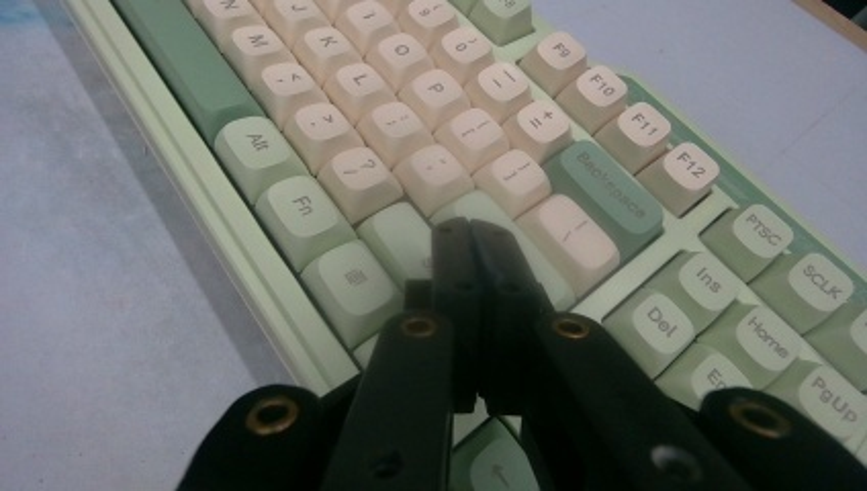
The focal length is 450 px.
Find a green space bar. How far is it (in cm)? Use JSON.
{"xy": [215, 97], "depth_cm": 12.3}
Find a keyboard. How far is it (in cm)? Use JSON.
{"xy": [350, 121], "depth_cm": 13.2}
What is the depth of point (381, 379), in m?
0.062
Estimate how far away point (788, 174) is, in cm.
20.6
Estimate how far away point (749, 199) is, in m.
0.142
